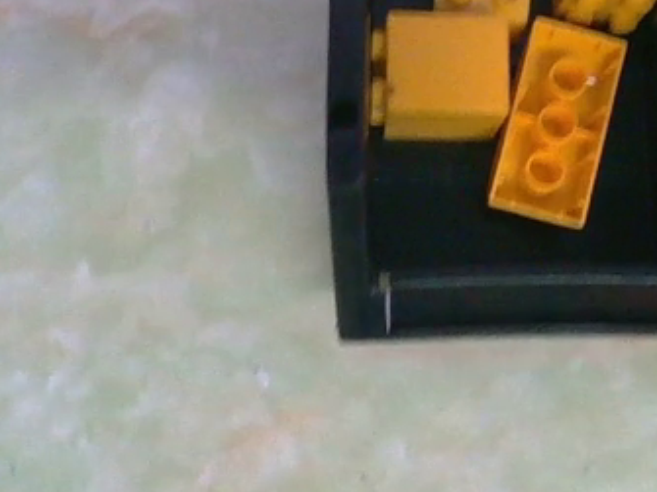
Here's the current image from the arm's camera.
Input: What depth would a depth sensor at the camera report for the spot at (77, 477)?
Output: 0.263 m.
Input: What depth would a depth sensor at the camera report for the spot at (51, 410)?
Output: 0.266 m.
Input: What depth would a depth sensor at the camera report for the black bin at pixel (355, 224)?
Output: 0.201 m.
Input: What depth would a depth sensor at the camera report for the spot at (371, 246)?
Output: 0.222 m.
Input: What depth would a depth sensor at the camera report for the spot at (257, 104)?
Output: 0.277 m.
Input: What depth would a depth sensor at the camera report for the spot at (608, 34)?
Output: 0.270 m.
